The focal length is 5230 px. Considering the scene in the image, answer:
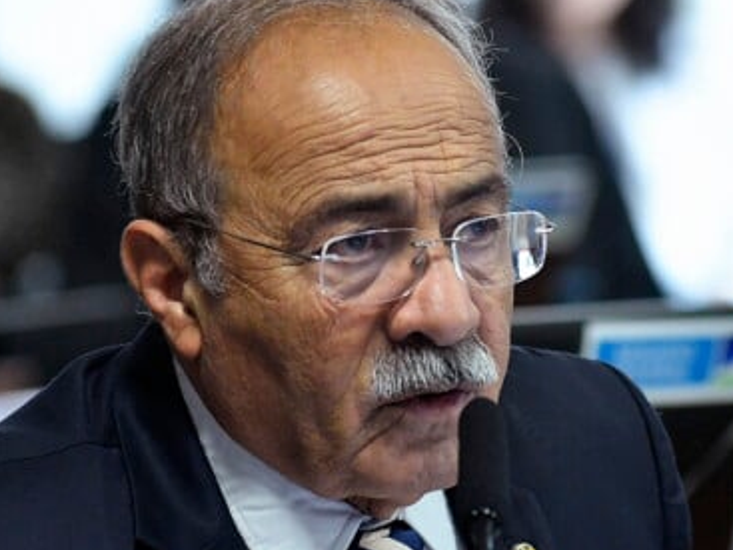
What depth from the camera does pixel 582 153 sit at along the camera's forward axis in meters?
9.31

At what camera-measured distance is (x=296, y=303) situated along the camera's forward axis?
3315mm

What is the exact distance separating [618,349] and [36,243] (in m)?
6.24

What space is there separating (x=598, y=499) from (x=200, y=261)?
16.3 inches

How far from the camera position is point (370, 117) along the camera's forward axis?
3.29m

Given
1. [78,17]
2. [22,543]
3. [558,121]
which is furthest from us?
[78,17]

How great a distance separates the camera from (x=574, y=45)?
1203 cm

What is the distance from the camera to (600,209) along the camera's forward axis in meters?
9.09

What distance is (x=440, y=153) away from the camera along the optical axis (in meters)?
3.33

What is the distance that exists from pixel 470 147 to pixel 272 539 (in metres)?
0.28

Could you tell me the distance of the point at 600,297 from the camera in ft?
28.8

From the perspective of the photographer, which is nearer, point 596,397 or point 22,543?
point 22,543

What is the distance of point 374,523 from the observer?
3.42m

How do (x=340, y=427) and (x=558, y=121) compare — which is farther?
(x=558, y=121)

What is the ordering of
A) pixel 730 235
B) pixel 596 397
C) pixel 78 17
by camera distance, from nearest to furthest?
pixel 596 397 < pixel 730 235 < pixel 78 17

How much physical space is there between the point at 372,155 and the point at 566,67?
23.2 feet

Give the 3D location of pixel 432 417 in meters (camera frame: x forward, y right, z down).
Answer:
(3.29, 0.04, 0.09)

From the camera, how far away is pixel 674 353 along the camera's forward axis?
4.38 metres

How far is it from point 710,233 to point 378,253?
448 inches

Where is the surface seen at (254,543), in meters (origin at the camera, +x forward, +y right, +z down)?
(3.37, -0.07, 0.17)

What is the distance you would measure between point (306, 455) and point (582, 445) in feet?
1.27

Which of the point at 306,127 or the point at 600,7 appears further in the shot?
the point at 600,7

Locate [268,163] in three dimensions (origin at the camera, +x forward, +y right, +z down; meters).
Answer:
(3.32, -0.06, -0.07)
